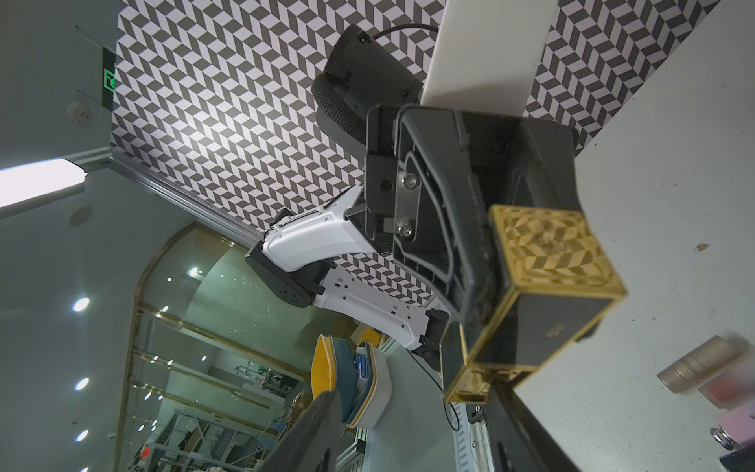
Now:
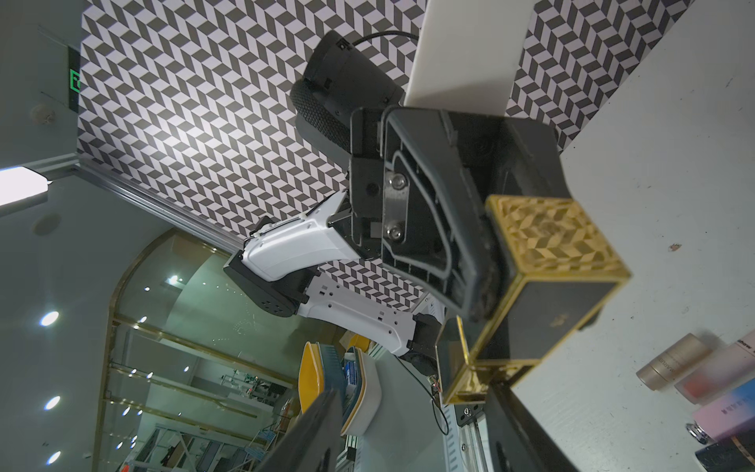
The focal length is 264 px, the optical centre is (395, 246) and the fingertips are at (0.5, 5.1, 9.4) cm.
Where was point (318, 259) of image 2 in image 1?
[334, 251]
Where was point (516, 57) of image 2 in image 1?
[537, 53]
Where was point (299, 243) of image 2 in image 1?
[316, 235]
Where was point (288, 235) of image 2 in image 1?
[307, 226]
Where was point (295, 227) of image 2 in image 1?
[313, 220]
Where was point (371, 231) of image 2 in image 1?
[384, 226]
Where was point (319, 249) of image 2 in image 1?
[336, 242]
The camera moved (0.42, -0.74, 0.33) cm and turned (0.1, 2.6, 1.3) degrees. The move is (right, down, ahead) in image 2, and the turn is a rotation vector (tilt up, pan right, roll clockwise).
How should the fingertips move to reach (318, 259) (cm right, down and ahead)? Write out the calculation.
Match in image 1: (334, 251)
Lens distortion: small
Corrected for the turn = (334, 251) rotated by (-0.1, -2.6, -1.3) degrees = (321, 253)
Parallax in y = 253 - 259 = -6 px, too small to triangulate
Depth ≈ 32.4 cm
Right of the camera = (x - centre x) * depth / focal length = (318 - 395) * 32.4 / 264 = -9.4 cm
Down from the camera = (y - centre y) * depth / focal length = (259 - 246) * 32.4 / 264 = 1.6 cm
Offset = (right, down, depth) - fingertips = (-9.4, 1.6, 32.4) - (0.5, 5.1, 9.4) = (-9.9, -3.5, 23.0) cm
Is that point where the fingertips would close? no
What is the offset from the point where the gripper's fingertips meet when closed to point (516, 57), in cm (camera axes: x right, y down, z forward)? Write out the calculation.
Match in image 1: (537, 53)
Lens distortion: small, but non-square pixels can throw off triangulation
Depth ≈ 11.0 cm
Right of the camera ≈ 5.0 cm
Down from the camera ≈ -7.4 cm
Offset = (right, down, depth) - fingertips = (5.0, -7.4, 11.0) - (0.5, 5.1, 9.4) = (4.5, -12.5, 1.6) cm
Is that point where the fingertips would close? no
